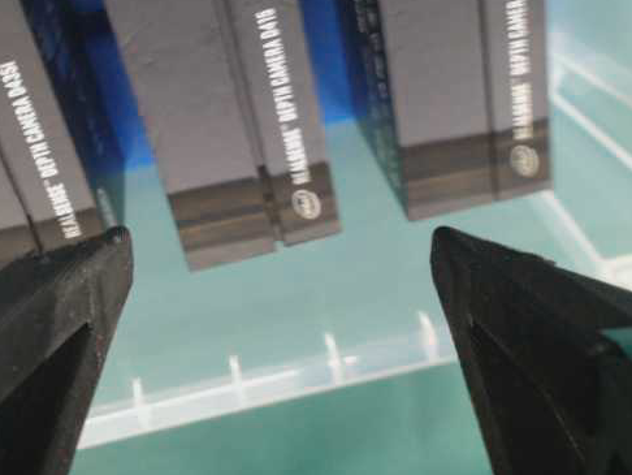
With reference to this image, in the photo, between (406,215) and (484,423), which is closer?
(484,423)

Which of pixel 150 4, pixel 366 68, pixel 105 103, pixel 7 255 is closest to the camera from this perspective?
pixel 150 4

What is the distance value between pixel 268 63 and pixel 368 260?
3.60 inches

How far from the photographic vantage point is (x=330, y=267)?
314 mm

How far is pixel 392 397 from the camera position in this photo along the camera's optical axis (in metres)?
0.49

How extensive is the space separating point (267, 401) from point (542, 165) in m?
0.12

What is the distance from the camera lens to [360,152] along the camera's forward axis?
0.35 m

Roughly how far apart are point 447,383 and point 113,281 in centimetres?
36.7

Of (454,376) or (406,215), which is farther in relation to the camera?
(454,376)

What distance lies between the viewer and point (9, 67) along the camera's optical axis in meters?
0.24

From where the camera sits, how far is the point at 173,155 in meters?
0.26

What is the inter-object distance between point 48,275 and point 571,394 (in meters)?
0.08

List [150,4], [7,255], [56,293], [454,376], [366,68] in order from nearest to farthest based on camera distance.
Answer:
[56,293] → [150,4] → [7,255] → [366,68] → [454,376]

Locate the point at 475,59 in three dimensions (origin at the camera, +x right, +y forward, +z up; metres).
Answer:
(0.050, 0.262, 0.056)

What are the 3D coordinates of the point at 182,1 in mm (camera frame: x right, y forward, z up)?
(-38, 236, 68)

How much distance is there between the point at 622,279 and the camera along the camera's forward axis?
0.28 meters

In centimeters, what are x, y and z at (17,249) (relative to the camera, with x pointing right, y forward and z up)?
(-9.7, 26.5, -0.4)

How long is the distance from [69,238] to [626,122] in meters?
0.21

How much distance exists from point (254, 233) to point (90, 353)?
0.459 ft

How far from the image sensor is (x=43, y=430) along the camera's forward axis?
13.0cm

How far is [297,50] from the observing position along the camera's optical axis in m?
0.25

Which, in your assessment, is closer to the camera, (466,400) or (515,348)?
(515,348)

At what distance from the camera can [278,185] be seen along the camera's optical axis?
27.2cm
